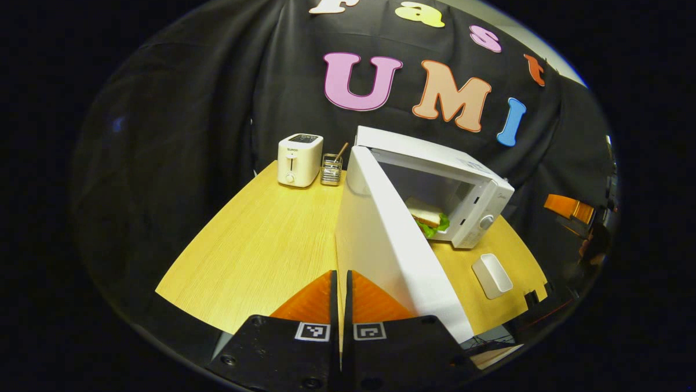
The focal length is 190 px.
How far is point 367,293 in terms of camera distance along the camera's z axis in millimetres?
106

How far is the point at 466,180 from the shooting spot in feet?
1.149

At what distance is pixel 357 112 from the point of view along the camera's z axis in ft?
2.250

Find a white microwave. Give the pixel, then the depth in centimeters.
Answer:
(482, 181), 34.5 centimeters

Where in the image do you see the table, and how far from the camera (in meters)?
(262, 243), 0.359 meters

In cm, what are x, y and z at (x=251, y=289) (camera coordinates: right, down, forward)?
(-16.6, 18.7, 25.4)

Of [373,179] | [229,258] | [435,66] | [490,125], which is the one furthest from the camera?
[490,125]

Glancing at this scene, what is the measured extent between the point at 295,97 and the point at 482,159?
898 mm

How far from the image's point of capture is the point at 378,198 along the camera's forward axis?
18.5 centimetres

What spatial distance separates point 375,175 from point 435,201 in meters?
0.350

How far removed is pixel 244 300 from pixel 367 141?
0.416 m

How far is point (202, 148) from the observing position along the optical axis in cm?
46.2

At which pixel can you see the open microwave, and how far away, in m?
[436, 156], 0.365 m

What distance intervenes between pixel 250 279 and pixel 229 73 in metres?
0.786

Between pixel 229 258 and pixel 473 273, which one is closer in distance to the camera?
pixel 229 258

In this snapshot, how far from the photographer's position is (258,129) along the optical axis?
73.1 centimetres

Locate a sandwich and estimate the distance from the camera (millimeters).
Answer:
[427,217], 426 millimeters

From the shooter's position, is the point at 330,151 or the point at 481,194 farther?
the point at 330,151

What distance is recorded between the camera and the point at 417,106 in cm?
61.2

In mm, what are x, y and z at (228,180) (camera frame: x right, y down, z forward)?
(-507, -73, 667)

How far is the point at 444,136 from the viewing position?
0.661 meters
